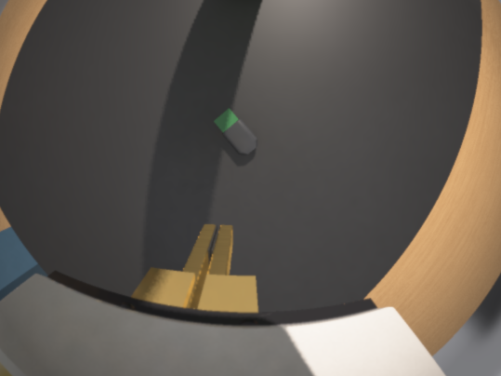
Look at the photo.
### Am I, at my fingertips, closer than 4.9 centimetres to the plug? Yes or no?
no

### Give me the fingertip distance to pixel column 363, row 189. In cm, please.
19.0 centimetres

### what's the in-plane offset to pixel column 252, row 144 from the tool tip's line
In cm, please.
right: 2.4 centimetres / up: 5.2 centimetres

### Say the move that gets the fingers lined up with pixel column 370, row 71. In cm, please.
right: 17.0 centimetres / up: 14.8 centimetres

